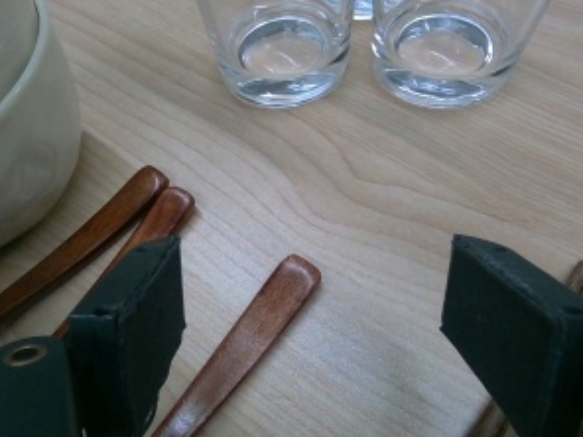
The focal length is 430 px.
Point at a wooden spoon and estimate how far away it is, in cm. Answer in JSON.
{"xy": [292, 282], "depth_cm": 15.0}
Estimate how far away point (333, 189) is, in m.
0.17
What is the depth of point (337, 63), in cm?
19.1
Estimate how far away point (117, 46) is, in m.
0.24
